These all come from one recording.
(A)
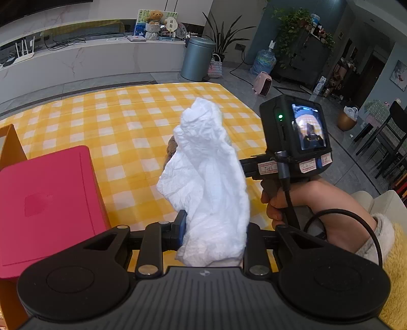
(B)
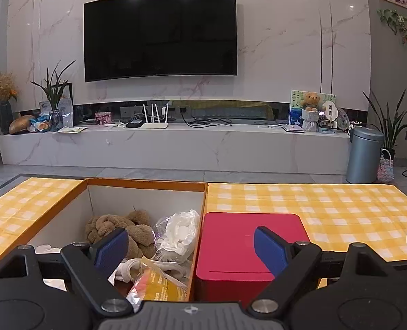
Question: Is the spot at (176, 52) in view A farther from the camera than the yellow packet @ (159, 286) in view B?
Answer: yep

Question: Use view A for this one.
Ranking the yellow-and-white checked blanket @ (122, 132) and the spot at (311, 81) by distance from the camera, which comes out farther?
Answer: spot at (311, 81)

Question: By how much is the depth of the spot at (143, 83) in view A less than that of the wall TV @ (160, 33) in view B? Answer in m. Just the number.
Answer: 0.31

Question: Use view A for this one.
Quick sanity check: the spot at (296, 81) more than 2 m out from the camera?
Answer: yep

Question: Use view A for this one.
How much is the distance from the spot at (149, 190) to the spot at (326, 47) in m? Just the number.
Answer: 3.36

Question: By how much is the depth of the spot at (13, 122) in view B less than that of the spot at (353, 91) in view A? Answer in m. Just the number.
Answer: 1.37

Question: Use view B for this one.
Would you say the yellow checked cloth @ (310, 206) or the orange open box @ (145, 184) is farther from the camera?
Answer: yellow checked cloth

